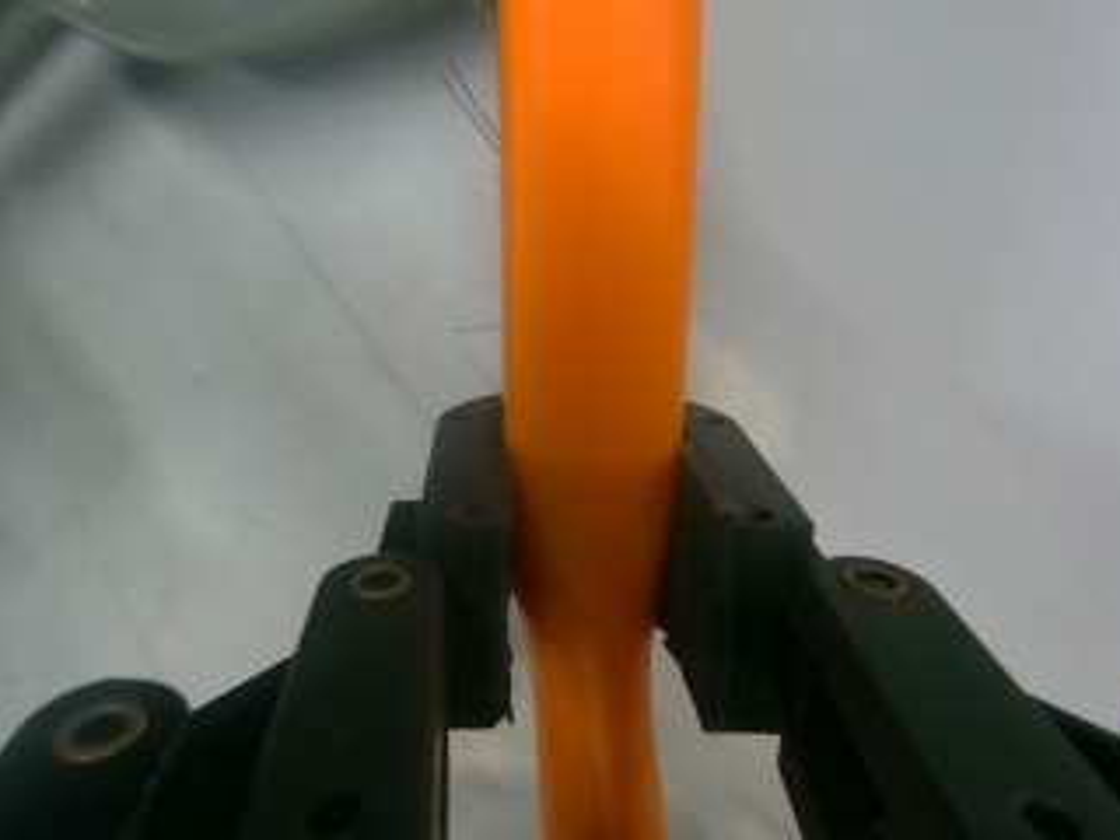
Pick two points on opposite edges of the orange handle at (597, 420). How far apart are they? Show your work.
Real span ~ 2.1 cm
Edge pixels: (505, 420), (680, 420)
Span in the image = 680 - 505 = 175 px
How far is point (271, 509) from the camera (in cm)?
18.0
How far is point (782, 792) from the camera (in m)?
0.130
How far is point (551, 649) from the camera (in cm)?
9.5
